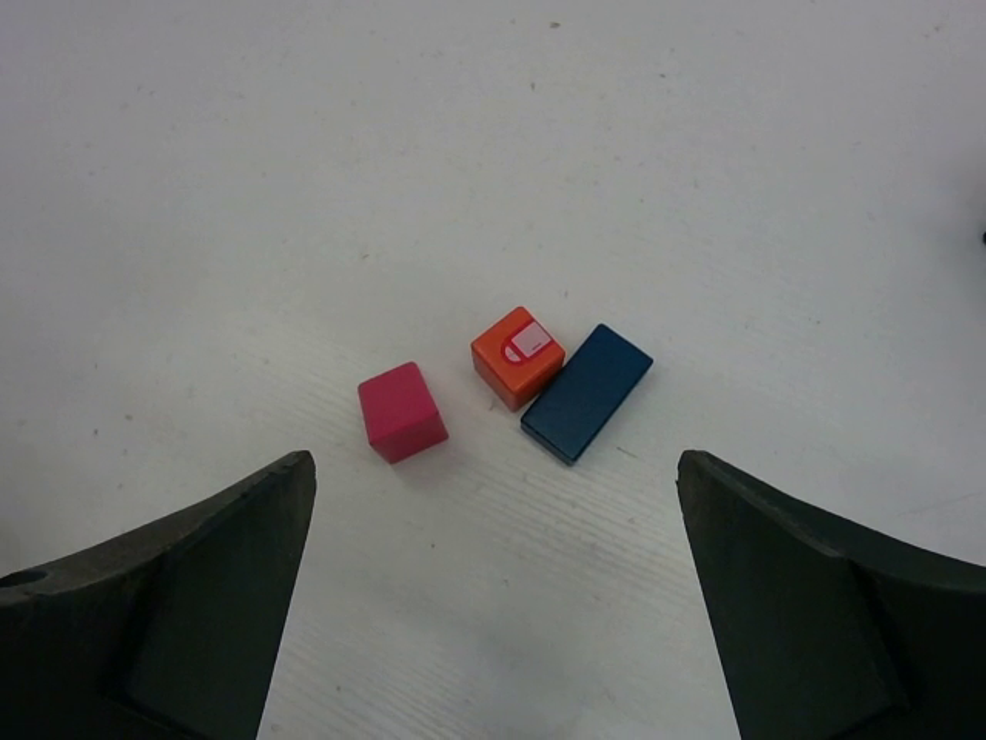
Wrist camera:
If the arm must grab whichever item is horizontally nearer the right edge of the image, which does it take, the blue block near column 607, row 366 or the red block near column 402, row 417?
[A] the blue block [B] the red block
Answer: A
If the arm swaps the places of the red block near column 402, row 417 and the blue block near column 607, row 366, which way does the red block near column 402, row 417 travel in the image, left or right?
[A] right [B] left
Answer: A
